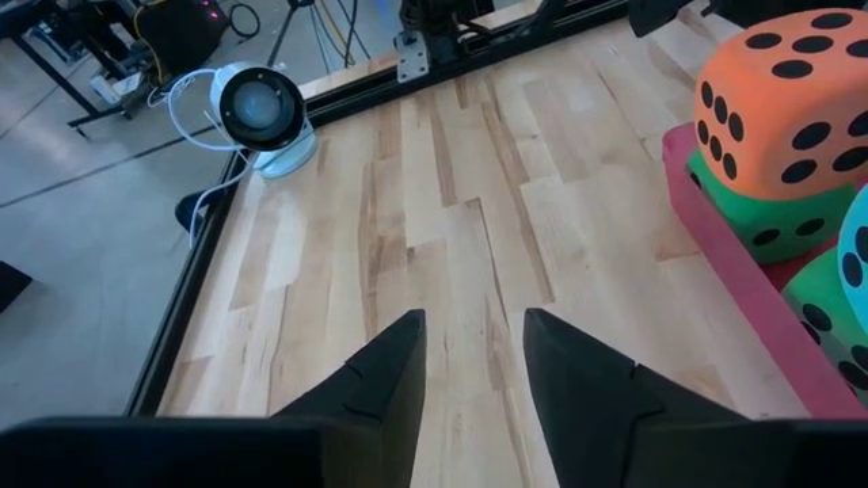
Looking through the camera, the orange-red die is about 20.8 cm away.
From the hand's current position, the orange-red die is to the right.
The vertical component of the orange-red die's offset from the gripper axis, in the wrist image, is 5.8 cm up.
